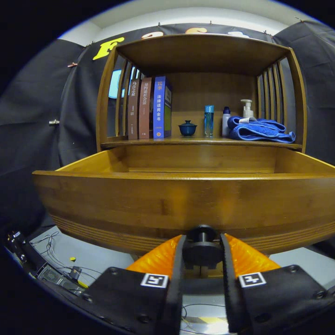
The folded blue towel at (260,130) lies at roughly 14 inches from the camera.
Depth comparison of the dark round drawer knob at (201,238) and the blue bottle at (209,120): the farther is the blue bottle.
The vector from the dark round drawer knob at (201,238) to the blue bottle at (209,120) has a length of 22 inches.
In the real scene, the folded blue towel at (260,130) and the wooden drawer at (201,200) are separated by 14 inches, point to point.
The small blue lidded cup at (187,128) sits 23 inches from the camera.
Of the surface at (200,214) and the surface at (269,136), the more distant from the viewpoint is the surface at (269,136).
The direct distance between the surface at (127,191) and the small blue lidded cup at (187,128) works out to 19 inches.
